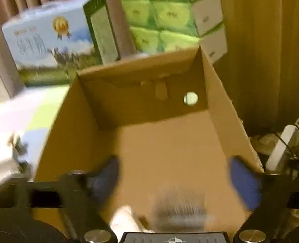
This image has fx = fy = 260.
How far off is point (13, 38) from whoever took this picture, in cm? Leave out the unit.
61.6
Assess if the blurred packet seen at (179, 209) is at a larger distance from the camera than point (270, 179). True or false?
True
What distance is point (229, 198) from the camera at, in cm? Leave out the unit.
32.8
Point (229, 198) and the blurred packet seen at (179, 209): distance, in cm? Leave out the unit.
6.8
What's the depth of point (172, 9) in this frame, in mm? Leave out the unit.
535
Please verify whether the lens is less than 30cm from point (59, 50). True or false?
False
